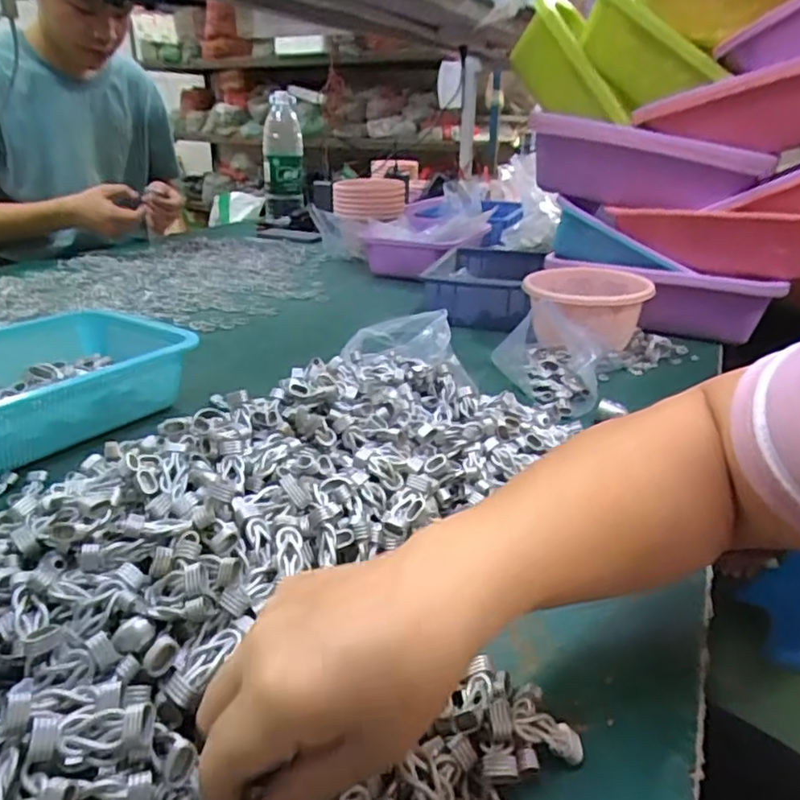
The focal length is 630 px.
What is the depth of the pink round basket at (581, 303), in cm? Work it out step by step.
Endpoints: (522, 283), (655, 294)
True size ≈ 15.9 cm
Apparent size = √((655 - 522)² + (294 - 283)²) = 133 px
Depth = focal length · true size / apparent size = 630 · 15.9 / 133 = 75.3 cm
